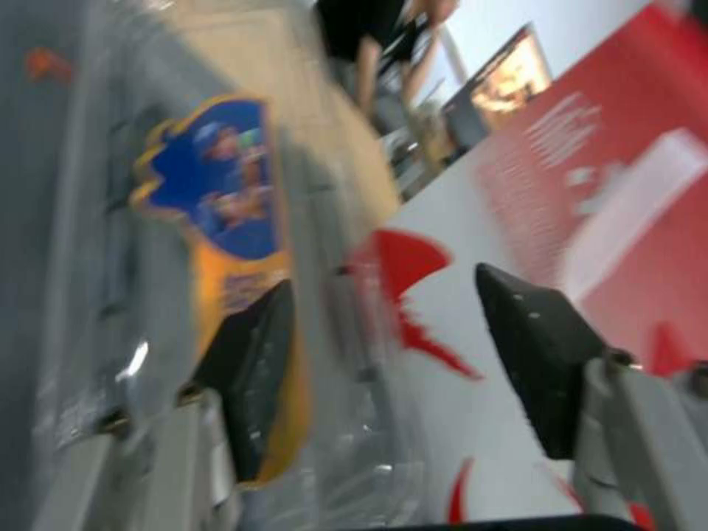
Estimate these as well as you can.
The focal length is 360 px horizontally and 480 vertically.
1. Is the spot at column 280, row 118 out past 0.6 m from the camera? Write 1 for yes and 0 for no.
0
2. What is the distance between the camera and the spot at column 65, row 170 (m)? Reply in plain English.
Around 0.164 m.
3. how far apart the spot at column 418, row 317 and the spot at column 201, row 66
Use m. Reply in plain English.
They're about 0.246 m apart.
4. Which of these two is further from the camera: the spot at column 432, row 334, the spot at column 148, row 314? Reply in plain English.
The spot at column 432, row 334 is further away.
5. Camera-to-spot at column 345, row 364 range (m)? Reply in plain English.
Somewhere near 0.303 m.
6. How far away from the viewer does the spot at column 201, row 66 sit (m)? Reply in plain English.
Approximately 0.306 m.
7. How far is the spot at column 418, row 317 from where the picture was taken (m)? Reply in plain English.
Roughly 0.304 m from the viewpoint.
